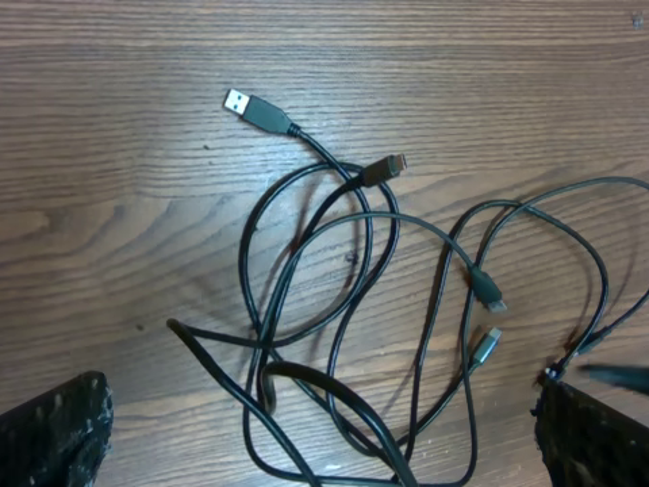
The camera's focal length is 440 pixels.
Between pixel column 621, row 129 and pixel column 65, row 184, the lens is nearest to pixel column 65, row 184.
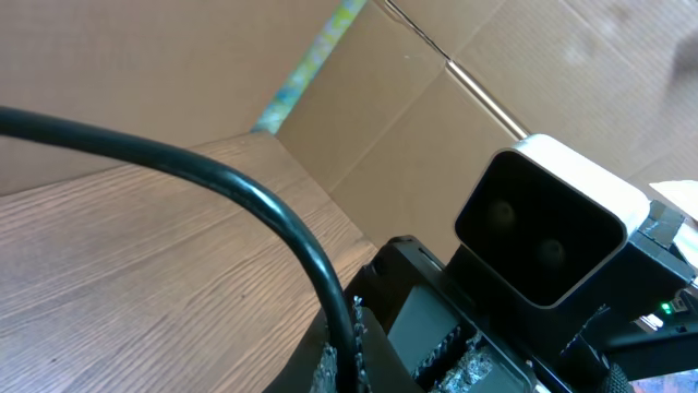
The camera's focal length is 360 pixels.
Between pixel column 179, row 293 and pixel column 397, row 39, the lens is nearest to pixel column 179, row 293.
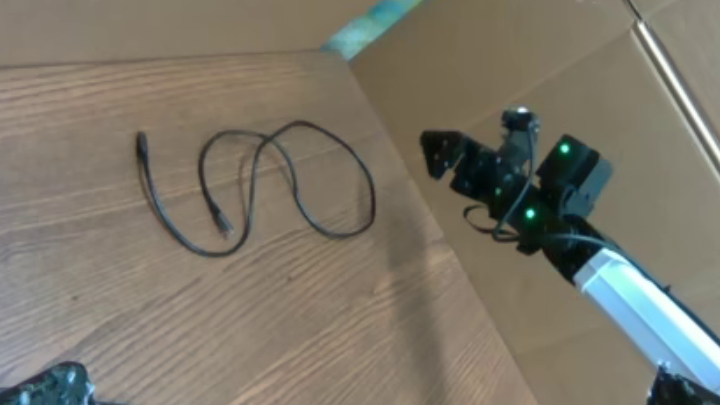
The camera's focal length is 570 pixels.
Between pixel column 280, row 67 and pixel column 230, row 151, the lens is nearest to pixel column 230, row 151.
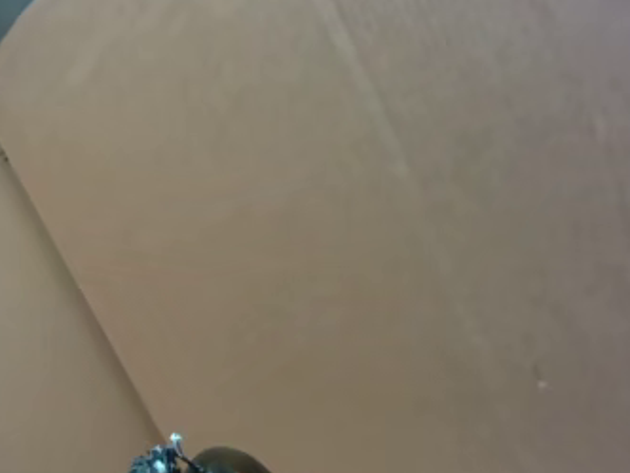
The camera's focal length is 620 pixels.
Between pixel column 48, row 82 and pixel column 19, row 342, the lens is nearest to pixel column 48, row 82.
